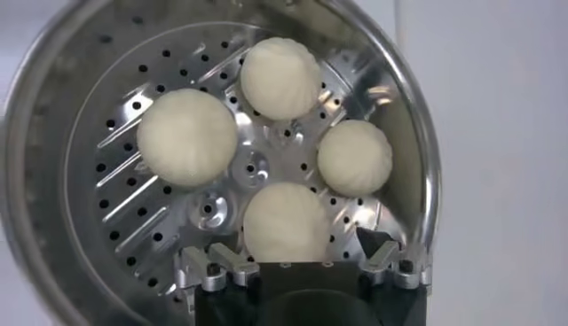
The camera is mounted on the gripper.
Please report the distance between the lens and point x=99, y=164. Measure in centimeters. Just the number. 22.3
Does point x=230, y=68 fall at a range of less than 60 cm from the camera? yes
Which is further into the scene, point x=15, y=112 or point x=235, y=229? point x=235, y=229
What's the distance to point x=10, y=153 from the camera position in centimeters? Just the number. 15.3
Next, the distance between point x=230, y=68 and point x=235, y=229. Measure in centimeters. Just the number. 14.9
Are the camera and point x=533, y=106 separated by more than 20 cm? yes
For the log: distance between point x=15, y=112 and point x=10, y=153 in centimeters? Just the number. 2.2
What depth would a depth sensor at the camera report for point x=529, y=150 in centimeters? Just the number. 46.3
